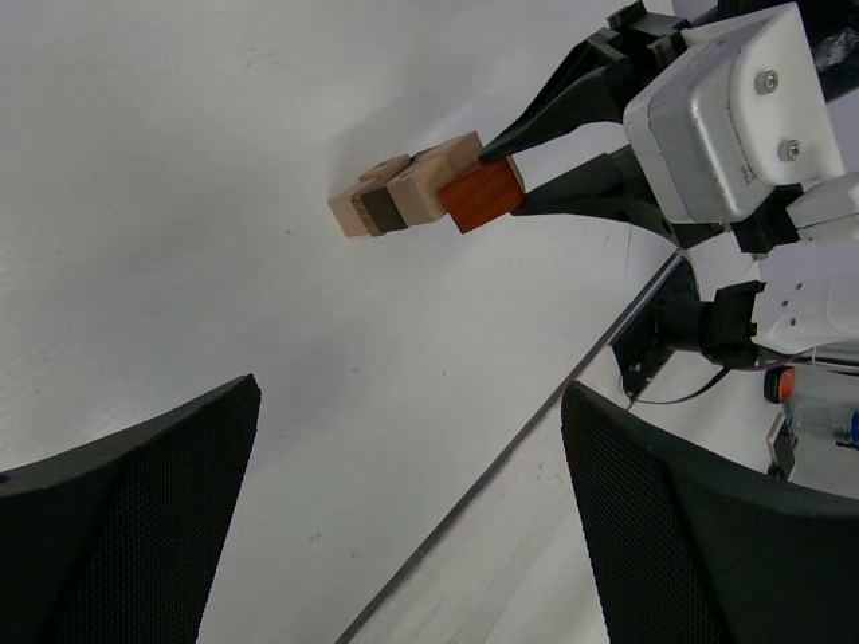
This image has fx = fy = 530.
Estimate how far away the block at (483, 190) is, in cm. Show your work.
Physical span ≈ 4.3 cm
Endpoints: (447, 209), (518, 173)
Apparent span = √((518 - 447)² + (209 - 173)²) = 80 px
Distance from the camera = focal length · physical span / apparent span = 530 · 4.3 / 80 = 28.5 cm
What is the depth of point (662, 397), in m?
0.698
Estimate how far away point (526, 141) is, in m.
0.254
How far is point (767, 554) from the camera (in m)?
0.057
